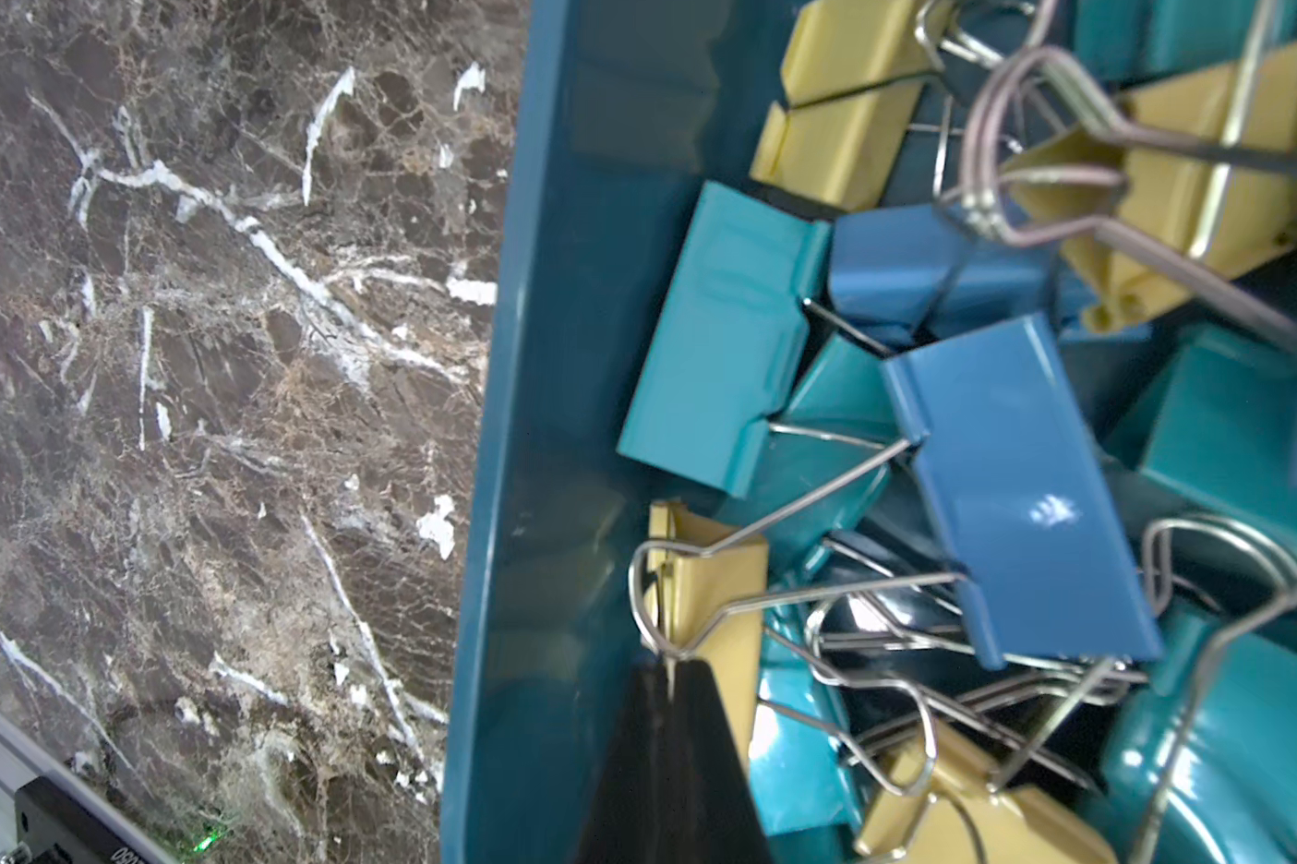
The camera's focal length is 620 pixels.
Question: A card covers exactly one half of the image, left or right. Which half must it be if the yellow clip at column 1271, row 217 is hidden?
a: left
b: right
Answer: b: right

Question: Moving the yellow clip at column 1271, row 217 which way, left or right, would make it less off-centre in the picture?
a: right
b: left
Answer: b: left

